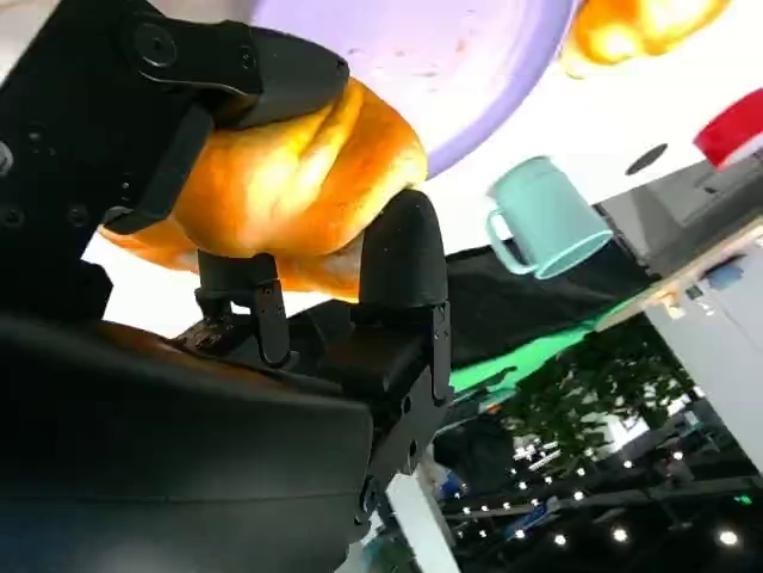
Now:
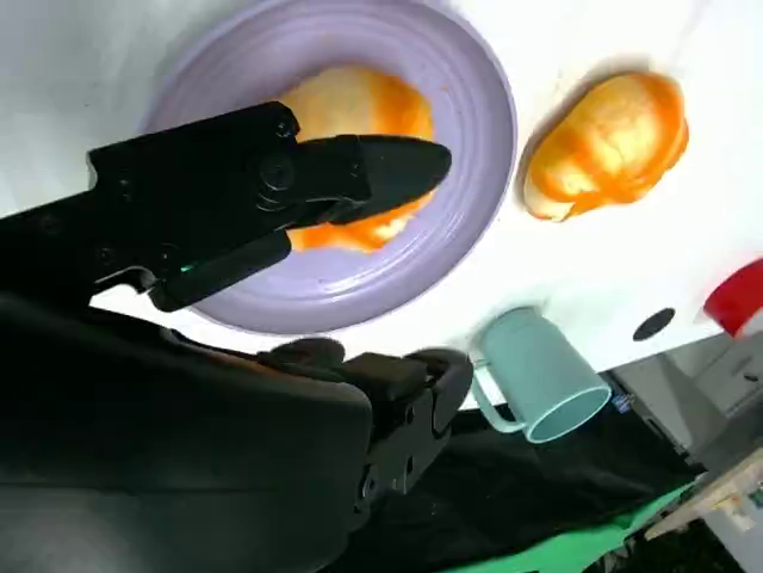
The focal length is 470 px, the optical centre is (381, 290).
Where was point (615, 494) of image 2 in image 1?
[585, 304]
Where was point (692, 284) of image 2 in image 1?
[689, 119]
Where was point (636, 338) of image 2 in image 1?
[628, 173]
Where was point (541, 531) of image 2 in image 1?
[522, 338]
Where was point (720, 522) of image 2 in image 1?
[659, 313]
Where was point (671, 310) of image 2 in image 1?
[664, 146]
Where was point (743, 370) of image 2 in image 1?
[703, 184]
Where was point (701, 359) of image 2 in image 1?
hidden
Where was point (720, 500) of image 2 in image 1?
[662, 296]
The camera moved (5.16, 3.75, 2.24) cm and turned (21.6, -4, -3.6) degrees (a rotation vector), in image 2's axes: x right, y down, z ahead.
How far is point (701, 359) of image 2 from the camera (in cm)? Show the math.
In image 1: hidden, so can't triangulate
Estimated depth ≈ 158.8 cm
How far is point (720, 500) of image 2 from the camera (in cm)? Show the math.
In image 1: (662, 296)
Lens distortion: small
Corrected for the turn = (662, 296) rotated by (-21.6, 4, 3.6) degrees = (730, 510)
Shift in x = 730 - 720 = 10 px
Pixels from centre = 730 - 381 = 349 px
Depth = (focal length · move right - pixels from centre · move ahead) / shift = (470 · 5.16 - 349 · 2.24) / 10 = (2425.2 - 781.76) / 10 = 1643.44 / 10 = 164.3 cm
